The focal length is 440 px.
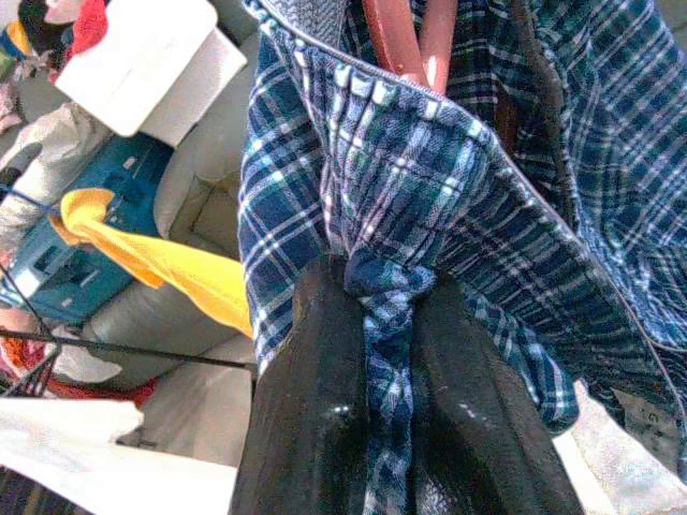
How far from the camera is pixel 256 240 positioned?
117mm

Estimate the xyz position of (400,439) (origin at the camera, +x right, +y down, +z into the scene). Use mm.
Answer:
(9, 28, 68)

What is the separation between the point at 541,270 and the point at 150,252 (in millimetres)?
668

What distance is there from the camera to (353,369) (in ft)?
0.199

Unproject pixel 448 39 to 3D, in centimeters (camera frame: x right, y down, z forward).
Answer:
(2.6, -5.6, 11.2)

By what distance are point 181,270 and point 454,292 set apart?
0.650 metres

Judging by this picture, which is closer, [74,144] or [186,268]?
[186,268]

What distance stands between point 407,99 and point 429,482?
5.3 centimetres

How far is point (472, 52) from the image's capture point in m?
0.143

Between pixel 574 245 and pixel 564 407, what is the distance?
0.113ft

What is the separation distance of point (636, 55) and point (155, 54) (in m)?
1.004

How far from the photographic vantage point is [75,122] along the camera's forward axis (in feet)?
3.538

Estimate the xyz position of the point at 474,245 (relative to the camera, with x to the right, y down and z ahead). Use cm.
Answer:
(2.6, -0.2, 8.9)

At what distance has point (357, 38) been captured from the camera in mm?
110

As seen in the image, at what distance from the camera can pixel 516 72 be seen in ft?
0.454

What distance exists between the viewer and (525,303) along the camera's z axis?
0.323 feet

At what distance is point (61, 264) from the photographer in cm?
112.0

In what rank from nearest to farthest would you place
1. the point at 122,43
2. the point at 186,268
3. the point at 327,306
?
the point at 327,306 < the point at 186,268 < the point at 122,43

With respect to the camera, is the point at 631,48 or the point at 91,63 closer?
the point at 631,48

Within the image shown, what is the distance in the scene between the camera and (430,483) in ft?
0.200

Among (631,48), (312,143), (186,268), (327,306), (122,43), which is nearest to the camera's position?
(327,306)

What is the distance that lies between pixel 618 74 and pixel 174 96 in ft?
3.329

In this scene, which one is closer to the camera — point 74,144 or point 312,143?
point 312,143
